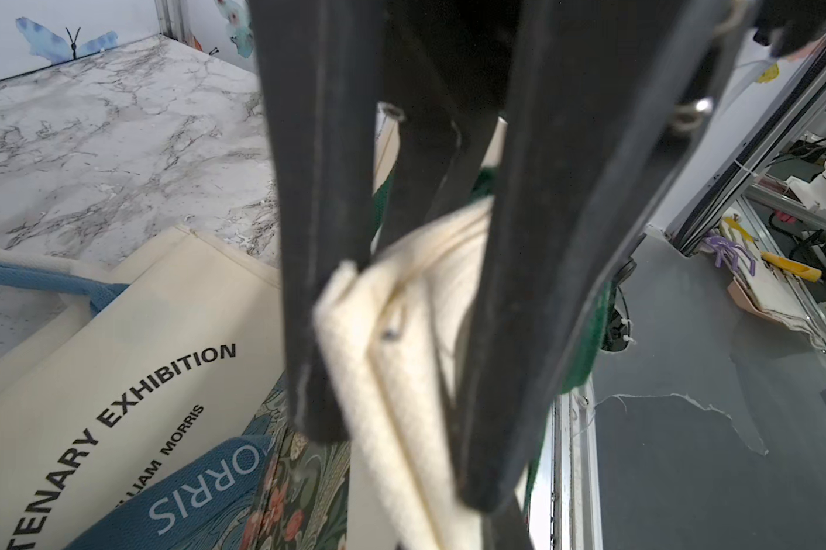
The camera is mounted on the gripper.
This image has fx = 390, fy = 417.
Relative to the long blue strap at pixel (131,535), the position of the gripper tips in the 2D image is higher.
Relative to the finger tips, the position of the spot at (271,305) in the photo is higher.
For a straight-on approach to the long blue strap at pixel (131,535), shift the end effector 19.7 centimeters left and 16.6 centimeters down.
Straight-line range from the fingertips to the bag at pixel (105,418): 32.1 centimeters.
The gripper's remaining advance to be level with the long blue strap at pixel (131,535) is 7.6 centimeters.
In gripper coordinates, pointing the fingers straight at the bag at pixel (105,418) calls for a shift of 25.2 centimeters left and 14.3 centimeters down.
